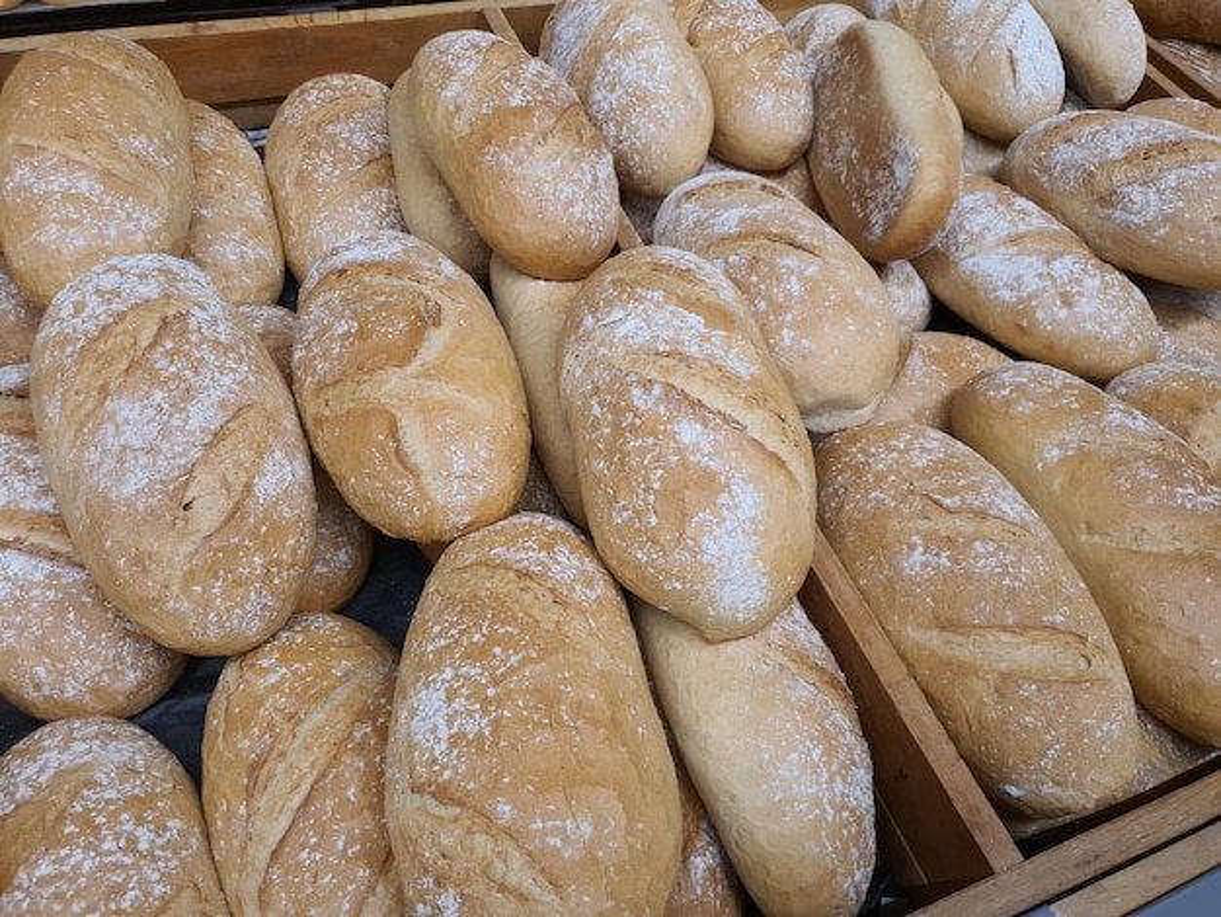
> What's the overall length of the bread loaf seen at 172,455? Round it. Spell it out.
Twenty-five centimetres
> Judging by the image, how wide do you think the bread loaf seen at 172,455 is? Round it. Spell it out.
Fifteen centimetres
